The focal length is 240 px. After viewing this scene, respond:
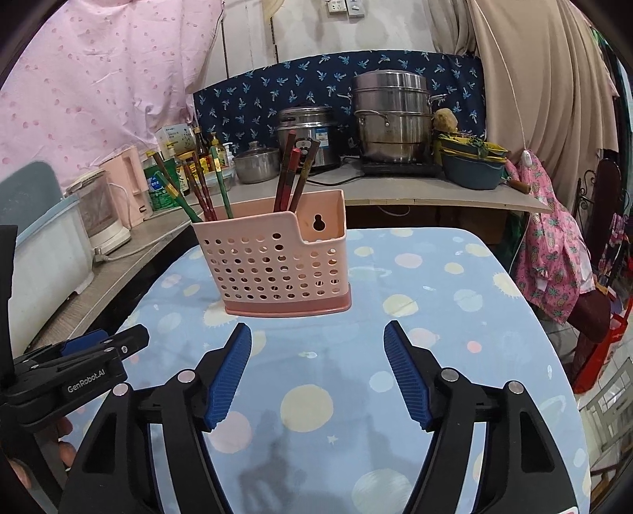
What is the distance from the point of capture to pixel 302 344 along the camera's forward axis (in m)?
0.284

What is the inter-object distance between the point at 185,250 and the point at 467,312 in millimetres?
691

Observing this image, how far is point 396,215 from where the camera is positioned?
2.197 ft

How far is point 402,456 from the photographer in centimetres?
15.5

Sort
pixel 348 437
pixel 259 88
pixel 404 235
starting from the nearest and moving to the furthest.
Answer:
pixel 348 437
pixel 404 235
pixel 259 88

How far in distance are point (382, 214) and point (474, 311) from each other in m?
0.432

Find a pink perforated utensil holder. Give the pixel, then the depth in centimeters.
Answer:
(277, 265), 28.7 centimeters

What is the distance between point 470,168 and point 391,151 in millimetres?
266

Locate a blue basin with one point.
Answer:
[473, 170]

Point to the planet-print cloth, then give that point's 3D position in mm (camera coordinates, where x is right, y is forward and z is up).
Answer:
(415, 316), at (125, 293, -66)

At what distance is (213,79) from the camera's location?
97.2 centimetres

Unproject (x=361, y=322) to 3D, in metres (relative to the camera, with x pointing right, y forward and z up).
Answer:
(0.054, 0.300, -0.072)

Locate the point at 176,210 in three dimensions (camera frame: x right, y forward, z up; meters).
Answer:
(-0.433, 0.648, 0.167)

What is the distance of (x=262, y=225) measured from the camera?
0.848 ft

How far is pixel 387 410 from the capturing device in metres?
0.199

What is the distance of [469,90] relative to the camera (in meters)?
0.716

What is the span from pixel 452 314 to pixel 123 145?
110.9 centimetres

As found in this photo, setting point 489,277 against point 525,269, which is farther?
point 525,269

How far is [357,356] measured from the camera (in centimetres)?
25.9

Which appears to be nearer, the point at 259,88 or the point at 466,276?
the point at 466,276
